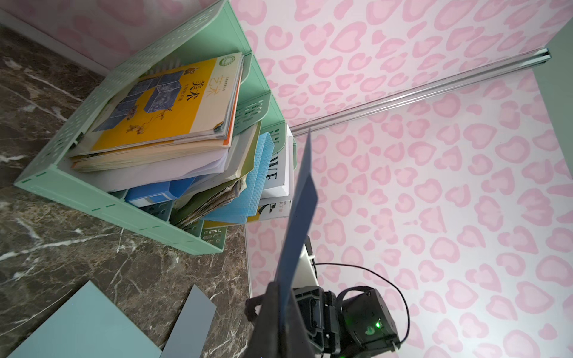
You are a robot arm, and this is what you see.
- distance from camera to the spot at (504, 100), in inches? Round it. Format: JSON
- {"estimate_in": 23}
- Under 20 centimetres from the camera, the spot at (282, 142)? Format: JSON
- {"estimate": false}
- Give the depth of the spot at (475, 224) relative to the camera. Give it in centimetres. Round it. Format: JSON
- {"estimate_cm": 58}
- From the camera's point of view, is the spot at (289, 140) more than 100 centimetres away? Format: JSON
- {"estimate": false}
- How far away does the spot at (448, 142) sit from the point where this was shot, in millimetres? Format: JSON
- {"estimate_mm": 617}
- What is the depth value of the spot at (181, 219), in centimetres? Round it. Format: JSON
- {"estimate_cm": 40}
